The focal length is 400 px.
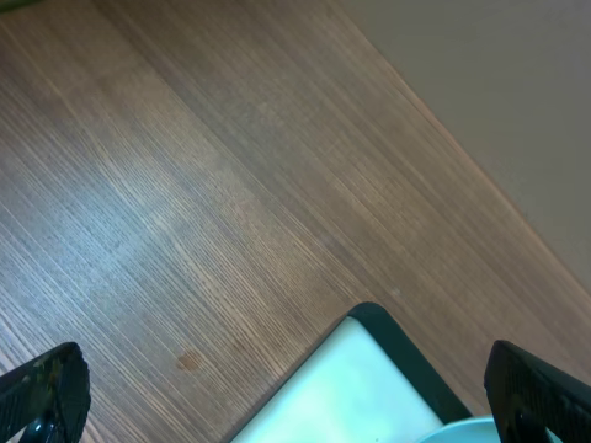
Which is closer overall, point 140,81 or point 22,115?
point 22,115

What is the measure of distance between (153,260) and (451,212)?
0.344 meters

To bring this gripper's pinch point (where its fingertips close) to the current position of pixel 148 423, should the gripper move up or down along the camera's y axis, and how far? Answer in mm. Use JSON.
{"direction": "down", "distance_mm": 119}

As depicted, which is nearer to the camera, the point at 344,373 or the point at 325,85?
the point at 344,373

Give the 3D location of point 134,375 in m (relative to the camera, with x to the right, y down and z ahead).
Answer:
(-0.125, 0.120, 0.305)

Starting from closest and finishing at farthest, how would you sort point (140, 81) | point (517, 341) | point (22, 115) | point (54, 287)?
point (54, 287), point (22, 115), point (140, 81), point (517, 341)

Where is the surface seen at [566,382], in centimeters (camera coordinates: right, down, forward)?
(4.9, 2.9, 7.2)

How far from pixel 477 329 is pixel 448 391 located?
0.354 feet

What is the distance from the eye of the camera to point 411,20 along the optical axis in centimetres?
48.4

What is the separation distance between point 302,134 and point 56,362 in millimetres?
388

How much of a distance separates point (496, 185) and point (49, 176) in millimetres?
511

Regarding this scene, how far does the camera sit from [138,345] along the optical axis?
31.4cm

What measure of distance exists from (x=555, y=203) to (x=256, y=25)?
42.1 cm

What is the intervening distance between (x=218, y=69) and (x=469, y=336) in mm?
397

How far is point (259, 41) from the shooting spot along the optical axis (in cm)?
46.8

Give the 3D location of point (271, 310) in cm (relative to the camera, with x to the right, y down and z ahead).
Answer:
(-2.2, 8.1, 36.3)

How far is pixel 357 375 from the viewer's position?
367mm

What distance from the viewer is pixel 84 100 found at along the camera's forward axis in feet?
1.201

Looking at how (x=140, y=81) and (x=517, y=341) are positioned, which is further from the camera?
(x=517, y=341)

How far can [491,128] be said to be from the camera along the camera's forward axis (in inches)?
19.33

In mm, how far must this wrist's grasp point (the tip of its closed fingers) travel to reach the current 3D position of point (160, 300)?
262

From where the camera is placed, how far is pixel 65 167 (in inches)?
13.36

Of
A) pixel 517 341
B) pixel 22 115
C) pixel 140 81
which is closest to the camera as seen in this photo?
pixel 22 115

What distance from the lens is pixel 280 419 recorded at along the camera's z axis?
1.083 ft

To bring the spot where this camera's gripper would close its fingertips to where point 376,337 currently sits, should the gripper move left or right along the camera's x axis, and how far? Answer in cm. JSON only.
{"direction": "right", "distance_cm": 7.9}

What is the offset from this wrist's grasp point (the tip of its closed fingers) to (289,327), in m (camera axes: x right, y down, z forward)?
(-0.002, 0.063, 0.269)

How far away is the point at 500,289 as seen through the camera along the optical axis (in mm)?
471
